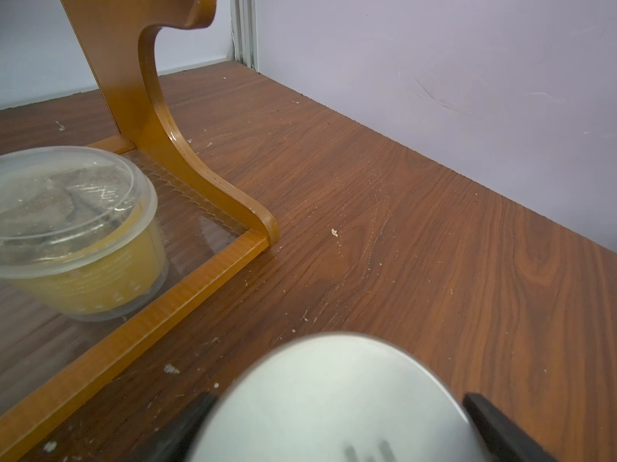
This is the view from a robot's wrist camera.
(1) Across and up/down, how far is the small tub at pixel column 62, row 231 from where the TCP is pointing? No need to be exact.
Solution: 12cm left and 4cm up.
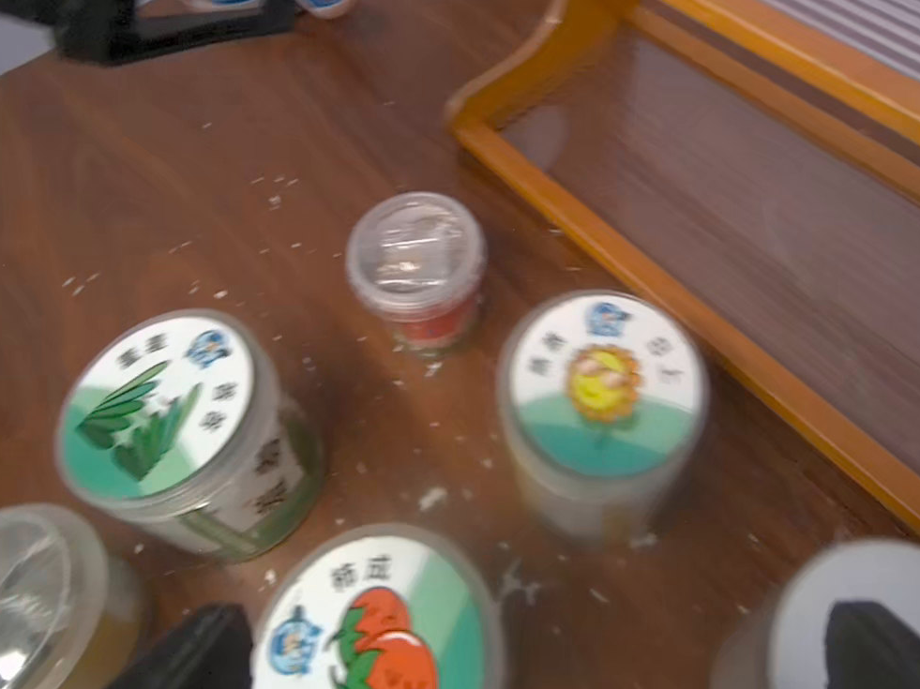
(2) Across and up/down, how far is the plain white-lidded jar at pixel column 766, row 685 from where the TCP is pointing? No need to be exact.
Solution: 8cm right and 10cm down.
